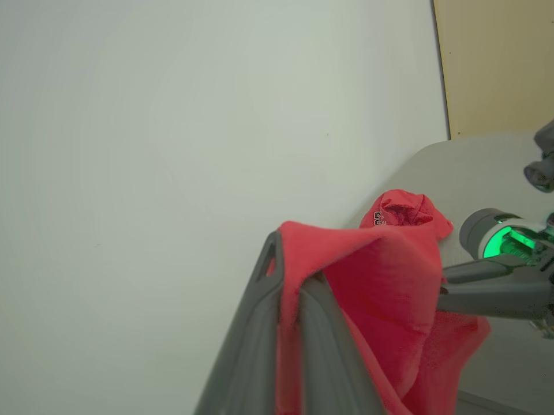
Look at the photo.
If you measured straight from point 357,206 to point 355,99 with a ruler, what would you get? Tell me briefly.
36.1cm

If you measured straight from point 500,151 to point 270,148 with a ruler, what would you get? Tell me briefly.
82.9cm

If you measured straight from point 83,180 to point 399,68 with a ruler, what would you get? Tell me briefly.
126.6cm

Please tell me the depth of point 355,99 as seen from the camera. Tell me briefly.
I'd estimate 92.2cm.

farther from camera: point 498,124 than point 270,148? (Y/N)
Y

